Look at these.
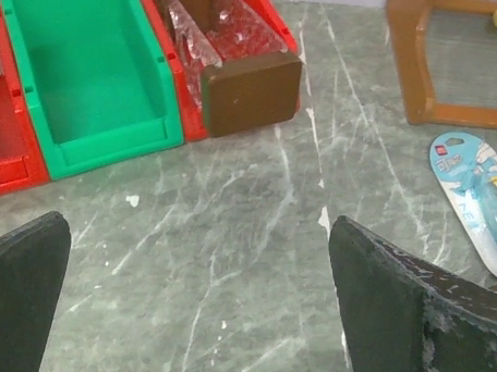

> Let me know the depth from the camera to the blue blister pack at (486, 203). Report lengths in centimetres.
The depth is 47.2 cm.
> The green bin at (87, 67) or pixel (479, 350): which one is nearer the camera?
Closer: pixel (479, 350)
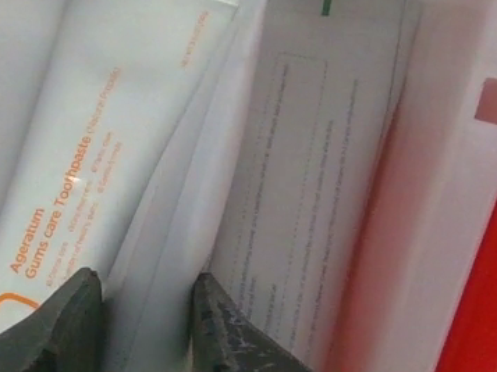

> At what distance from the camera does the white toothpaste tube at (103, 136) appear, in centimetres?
The camera is 15.7 cm from the white toothpaste tube at (103, 136).
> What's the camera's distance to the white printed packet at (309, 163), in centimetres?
That's 15.8 cm.
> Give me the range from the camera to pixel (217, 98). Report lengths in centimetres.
It's 13.9 cm away.
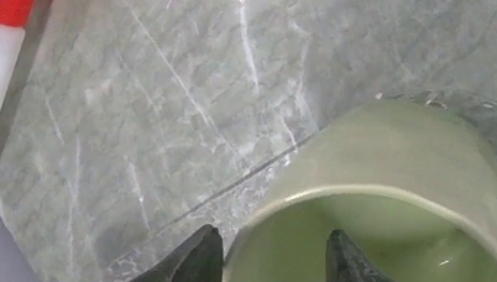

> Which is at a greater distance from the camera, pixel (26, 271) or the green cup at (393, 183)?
Pixel (26, 271) lies farther out.
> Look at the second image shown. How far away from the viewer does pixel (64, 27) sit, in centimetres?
I'd say 16.6 cm.
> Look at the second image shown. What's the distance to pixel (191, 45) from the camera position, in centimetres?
The depth is 16.8 cm.
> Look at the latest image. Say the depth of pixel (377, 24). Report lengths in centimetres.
I'd say 21.7 cm.
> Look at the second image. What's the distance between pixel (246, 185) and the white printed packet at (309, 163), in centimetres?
That's roughly 1.7 cm.
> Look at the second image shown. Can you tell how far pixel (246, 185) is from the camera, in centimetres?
I'd say 15.6 cm.
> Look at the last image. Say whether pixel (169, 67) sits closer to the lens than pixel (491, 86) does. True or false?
False
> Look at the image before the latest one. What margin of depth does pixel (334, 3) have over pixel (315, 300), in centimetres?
About 2.4 cm.
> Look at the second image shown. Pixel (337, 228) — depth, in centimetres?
15.2 cm from the camera.
